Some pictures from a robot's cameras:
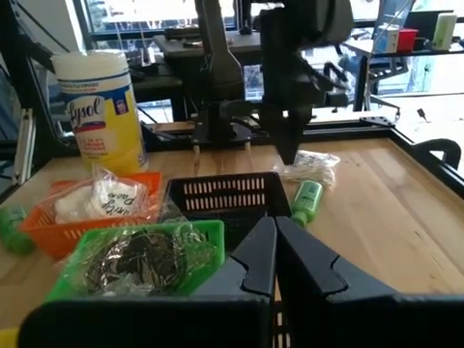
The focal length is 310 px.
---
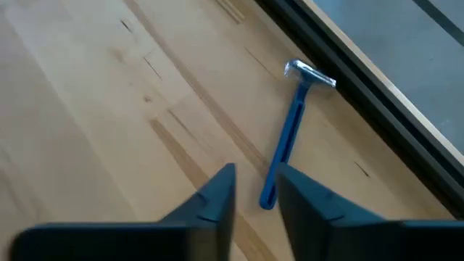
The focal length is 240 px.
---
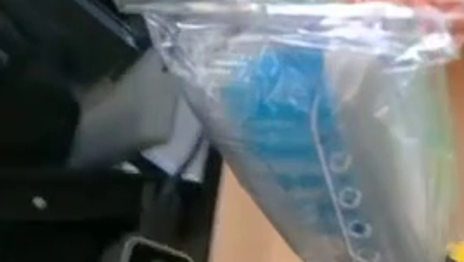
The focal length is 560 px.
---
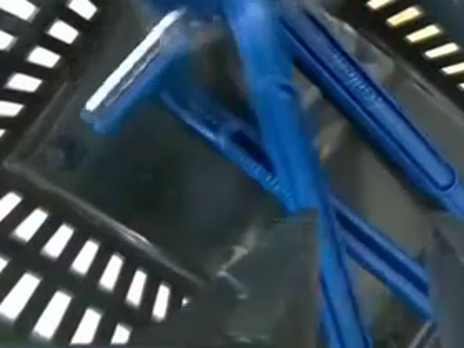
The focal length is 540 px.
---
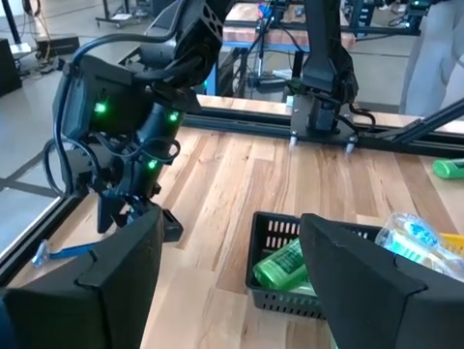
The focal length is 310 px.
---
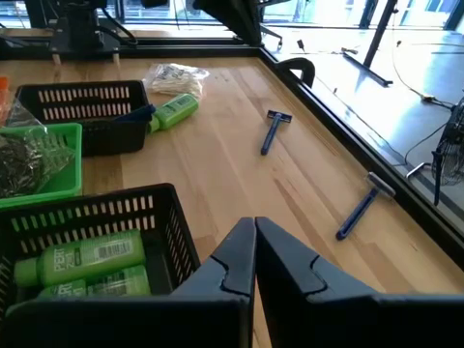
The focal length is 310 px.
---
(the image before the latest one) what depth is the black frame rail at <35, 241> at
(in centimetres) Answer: 37.9
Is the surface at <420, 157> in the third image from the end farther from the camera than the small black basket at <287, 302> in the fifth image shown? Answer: no
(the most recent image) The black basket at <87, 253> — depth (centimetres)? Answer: 25.3
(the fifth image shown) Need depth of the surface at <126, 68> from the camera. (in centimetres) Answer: 29.3
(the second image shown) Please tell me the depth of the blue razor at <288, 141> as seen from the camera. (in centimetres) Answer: 17.9
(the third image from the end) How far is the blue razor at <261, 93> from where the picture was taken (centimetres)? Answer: 11.4
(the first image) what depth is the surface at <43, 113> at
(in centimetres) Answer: 62.3
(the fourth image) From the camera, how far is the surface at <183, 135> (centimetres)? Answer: 14.1
